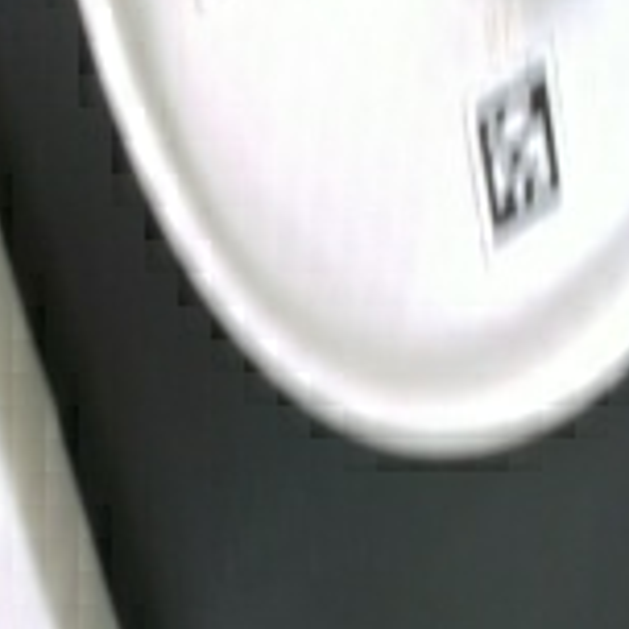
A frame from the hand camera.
What's the depth of pixel <531, 221> in this frame? 19 cm, roughly.
If I'm looking through this camera, how far away is pixel <200, 138>? Its depth is about 18 cm.
I want to know how far pixel <105, 233> is from the camera. 19 cm from the camera.
Report the depth value at pixel <382, 357>. Maybe 19 cm.
How far into the scene is pixel <159, 564>, counting from the camera? About 20 cm.
What depth would a depth sensor at the camera report for pixel <55, 328>? Roughly 19 cm from the viewpoint.
